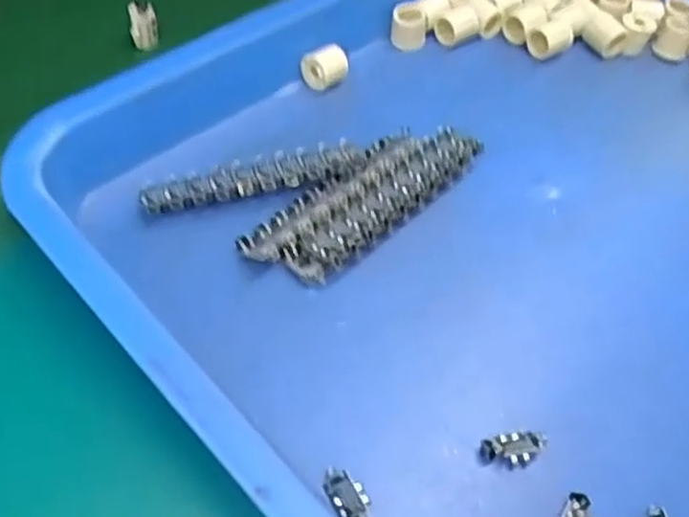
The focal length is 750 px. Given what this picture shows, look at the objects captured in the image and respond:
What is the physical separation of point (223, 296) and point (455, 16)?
23.5 centimetres

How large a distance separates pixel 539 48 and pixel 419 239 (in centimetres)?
17.1

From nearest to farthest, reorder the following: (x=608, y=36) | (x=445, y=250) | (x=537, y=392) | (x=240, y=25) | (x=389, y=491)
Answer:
(x=389, y=491) → (x=537, y=392) → (x=445, y=250) → (x=240, y=25) → (x=608, y=36)

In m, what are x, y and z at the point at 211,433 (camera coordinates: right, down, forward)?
(-0.046, 0.060, 0.256)

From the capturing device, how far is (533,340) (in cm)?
33.8

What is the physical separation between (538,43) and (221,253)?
238mm

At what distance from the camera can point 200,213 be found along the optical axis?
13.78 inches

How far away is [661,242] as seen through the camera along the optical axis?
1.260 feet

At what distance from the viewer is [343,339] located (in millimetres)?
321

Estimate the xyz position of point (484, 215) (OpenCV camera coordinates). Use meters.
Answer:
(0.068, -0.021, 0.369)

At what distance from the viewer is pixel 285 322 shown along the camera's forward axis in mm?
323

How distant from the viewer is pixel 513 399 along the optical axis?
12.31 inches

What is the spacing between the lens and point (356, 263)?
0.340m

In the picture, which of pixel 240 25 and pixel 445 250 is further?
pixel 240 25

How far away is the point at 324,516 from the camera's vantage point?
243 mm

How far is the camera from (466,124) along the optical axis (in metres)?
0.405

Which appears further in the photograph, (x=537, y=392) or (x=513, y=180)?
(x=513, y=180)

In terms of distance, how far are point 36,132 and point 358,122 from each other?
16.6 centimetres

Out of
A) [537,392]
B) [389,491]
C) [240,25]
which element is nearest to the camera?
[389,491]

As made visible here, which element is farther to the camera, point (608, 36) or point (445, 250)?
point (608, 36)

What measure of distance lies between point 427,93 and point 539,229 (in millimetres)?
110

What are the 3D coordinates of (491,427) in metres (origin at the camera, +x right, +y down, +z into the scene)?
(0.059, 0.068, 0.304)

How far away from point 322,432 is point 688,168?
24.5cm
